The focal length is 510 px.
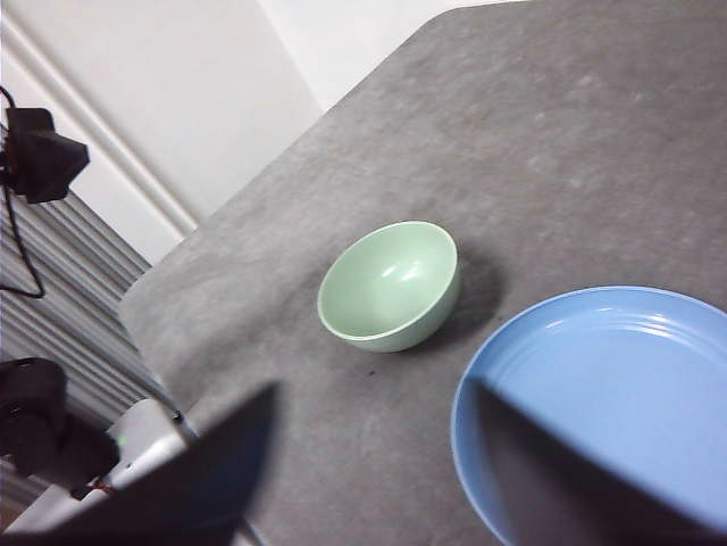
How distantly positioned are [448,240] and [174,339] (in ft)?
1.247

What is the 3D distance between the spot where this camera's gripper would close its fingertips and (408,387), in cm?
31.2

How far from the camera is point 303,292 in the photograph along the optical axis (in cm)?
57.9

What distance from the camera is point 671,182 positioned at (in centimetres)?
44.0

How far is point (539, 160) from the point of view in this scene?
53.9 cm

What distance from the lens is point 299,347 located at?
52.2 cm

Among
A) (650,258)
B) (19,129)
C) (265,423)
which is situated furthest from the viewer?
(650,258)

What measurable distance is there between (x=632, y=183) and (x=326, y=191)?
0.383 metres

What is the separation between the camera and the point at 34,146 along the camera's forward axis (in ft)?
1.153

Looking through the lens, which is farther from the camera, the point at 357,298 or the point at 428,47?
the point at 428,47

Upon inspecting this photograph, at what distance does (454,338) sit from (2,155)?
363mm

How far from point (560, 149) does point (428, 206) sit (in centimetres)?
14.9

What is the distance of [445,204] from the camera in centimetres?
56.5

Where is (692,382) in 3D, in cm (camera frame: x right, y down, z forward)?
(20.2, 7.0, 32.5)

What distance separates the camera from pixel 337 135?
80.1cm

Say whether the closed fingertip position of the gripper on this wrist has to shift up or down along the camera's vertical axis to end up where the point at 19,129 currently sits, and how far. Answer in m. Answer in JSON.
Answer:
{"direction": "up", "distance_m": 0.128}

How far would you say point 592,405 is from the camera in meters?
0.344

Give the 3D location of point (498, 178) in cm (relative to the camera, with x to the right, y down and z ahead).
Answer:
(13.5, -10.1, 55.3)

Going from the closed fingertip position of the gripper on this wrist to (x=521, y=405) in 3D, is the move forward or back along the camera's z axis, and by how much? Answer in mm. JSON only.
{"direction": "forward", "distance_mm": 241}

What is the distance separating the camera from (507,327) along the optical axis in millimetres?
387

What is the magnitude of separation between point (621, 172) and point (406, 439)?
1.019 ft

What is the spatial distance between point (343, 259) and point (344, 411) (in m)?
0.147

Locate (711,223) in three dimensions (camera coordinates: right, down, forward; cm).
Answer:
(26.2, -3.7, 39.8)

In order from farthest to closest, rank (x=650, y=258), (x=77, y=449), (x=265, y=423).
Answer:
(x=77, y=449)
(x=650, y=258)
(x=265, y=423)

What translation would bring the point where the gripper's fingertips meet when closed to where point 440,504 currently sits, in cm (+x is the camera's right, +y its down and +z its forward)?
(4.5, 12.9, 22.7)

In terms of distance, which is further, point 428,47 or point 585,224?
point 428,47

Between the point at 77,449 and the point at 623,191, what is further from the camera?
the point at 77,449
